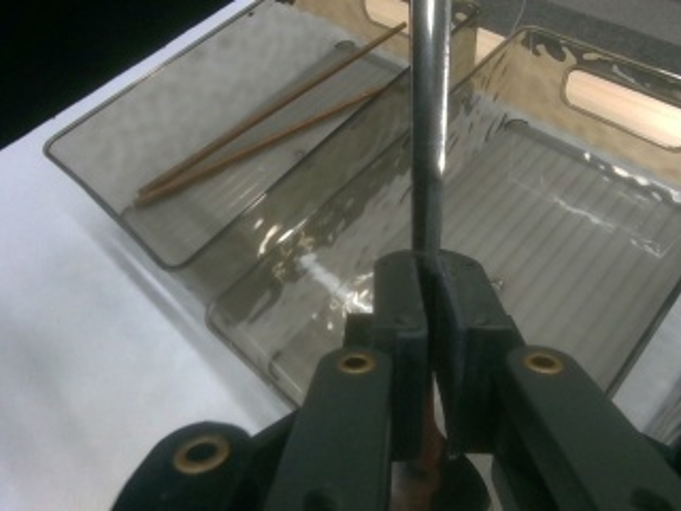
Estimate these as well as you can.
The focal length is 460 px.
Is the spot at pixel column 456, row 173 further away from the camera than the slim dark metal utensil seen at column 424, row 128? Return a boolean.
Answer:
True
Please tell me the depth of the spot at pixel column 233, row 373 as seen from the camera. No need to be exact.
Answer:
Approx. 28 cm
Depth order question: does the spot at pixel column 43, row 394 come after the spot at pixel column 39, row 167 going away from the camera? Return a boolean.
Answer:
False
Which one is farther, camera-wise: the spot at pixel column 228, row 216 or the spot at pixel column 294, row 401?
Answer:
The spot at pixel column 228, row 216
distance camera the spot at pixel column 162, row 411
No need to be exact.
Answer:
Approx. 28 cm
I want to know how far the spot at pixel column 456, row 173 is from the slim dark metal utensil seen at column 424, row 128. No need to be exact.
Answer:
Approx. 25 cm
